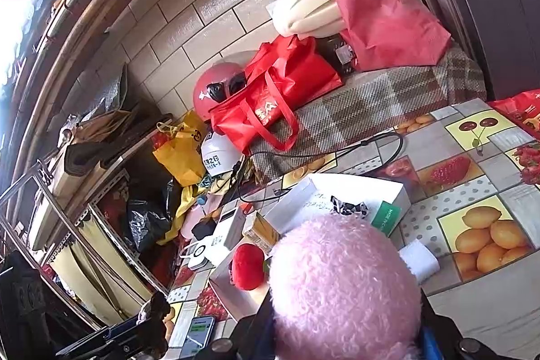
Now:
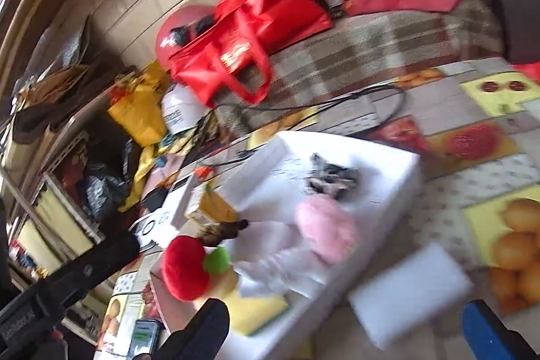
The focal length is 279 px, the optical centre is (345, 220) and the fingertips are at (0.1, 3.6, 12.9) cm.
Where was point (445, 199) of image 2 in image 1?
[427, 213]
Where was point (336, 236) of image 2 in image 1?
[351, 239]
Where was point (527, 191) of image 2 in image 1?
[485, 201]
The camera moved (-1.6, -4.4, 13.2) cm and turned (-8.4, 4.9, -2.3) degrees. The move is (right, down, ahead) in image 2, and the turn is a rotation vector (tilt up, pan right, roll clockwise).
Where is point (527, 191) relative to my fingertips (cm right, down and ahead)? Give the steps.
Same point in image 1: (485, 201)
Lens distortion: too large to triangulate
Estimated depth ~ 24.2 cm
Right of the camera ~ 18.7 cm
Down from the camera ~ -3.0 cm
Offset = (right, down, depth) - fingertips = (18.7, -3.0, 24.2) - (0.1, 3.6, 12.9) = (18.6, -6.6, 11.3) cm
Between the fingers? no
